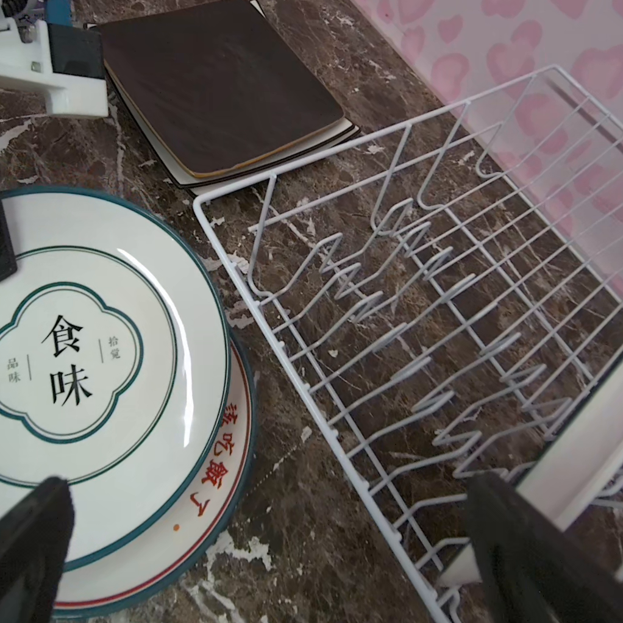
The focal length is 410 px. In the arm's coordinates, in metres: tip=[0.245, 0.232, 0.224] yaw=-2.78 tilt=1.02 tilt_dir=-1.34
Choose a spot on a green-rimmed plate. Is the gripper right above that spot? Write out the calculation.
Green-rimmed plate: pixel (41, 359)
Where the gripper would land: (197, 516)
Offset right in the picture ≈ -0.102 m
Offset up in the picture ≈ 0.076 m
Picture right, in the arm's axes = (cos(yaw), sin(yaw)) = (cos(-2.78), sin(-2.78)) = (-0.935, -0.354)
Picture up, in the arm's axes = (-sin(yaw), cos(yaw)) = (0.354, -0.935)
Move = offset right × picture right + offset up × picture up = -0.102 × (-0.935, -0.354) + 0.076 × (0.354, -0.935) = (0.122, -0.035) m
Target = tip + move = (0.245, 0.232) + (0.122, -0.035) = (0.367, 0.197) m
Length of the move = √(0.122² + (-0.035)²) = 0.127 m
Lined up (within 0.02 m)? 0.127 ≥ 0.02, so no
